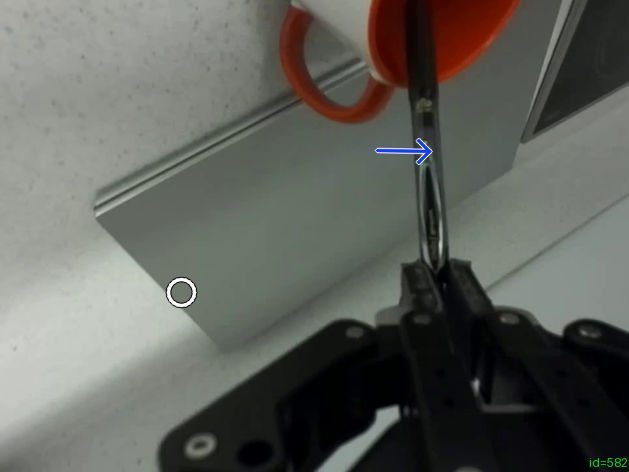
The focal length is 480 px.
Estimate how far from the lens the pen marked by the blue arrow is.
0.171 m.
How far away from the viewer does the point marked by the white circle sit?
0.357 m.
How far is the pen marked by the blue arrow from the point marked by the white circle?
0.243 m.
